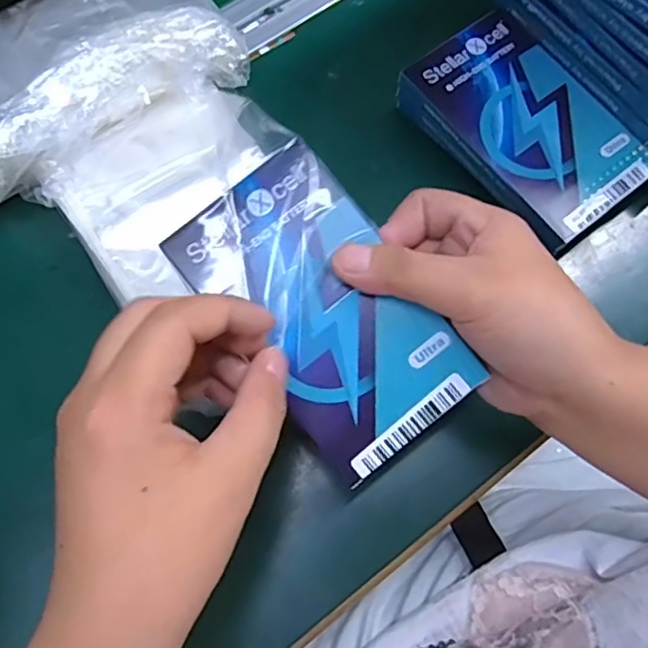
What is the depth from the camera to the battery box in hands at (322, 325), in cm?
26.1
